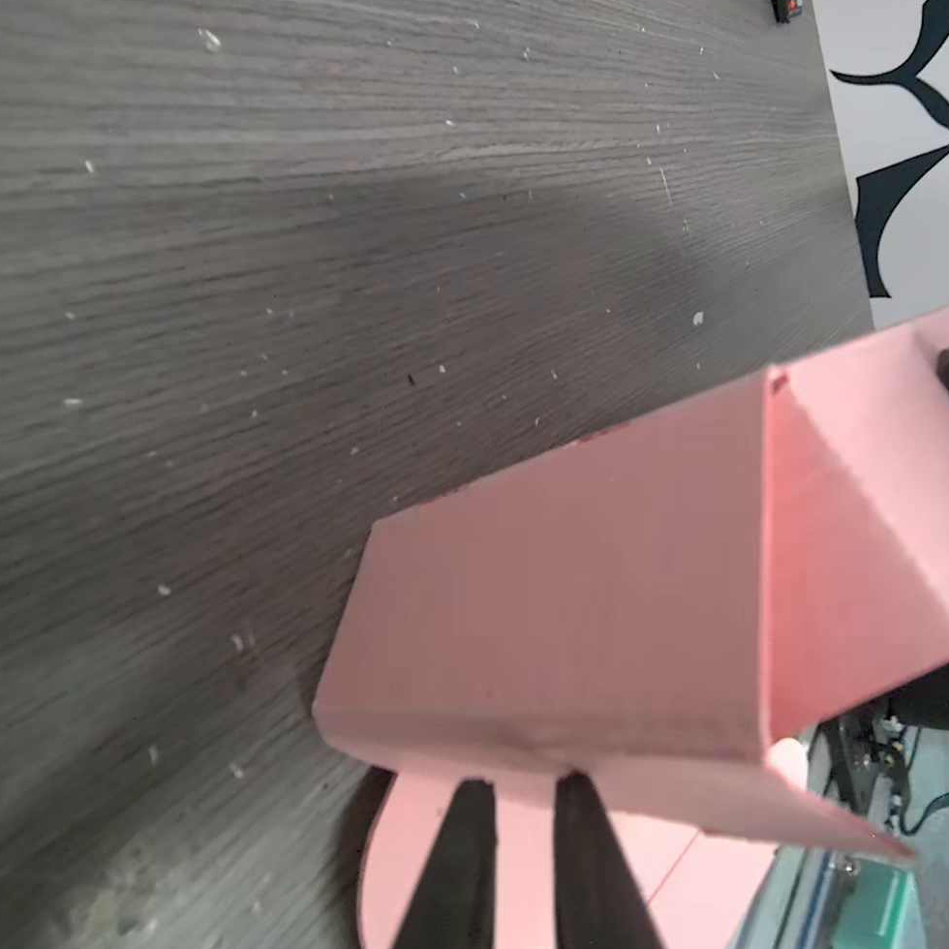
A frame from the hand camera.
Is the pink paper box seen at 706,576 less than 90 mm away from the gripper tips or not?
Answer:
yes
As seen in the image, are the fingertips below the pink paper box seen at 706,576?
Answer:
yes
